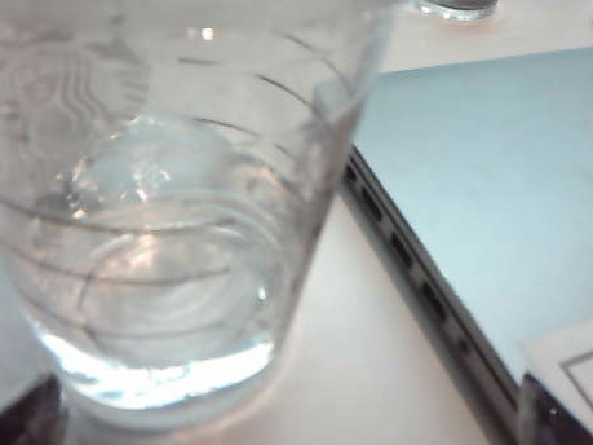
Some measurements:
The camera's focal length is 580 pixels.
**Distance of the laptop at <543, 188> from the gripper fingertips?**
Approx. 5.6in

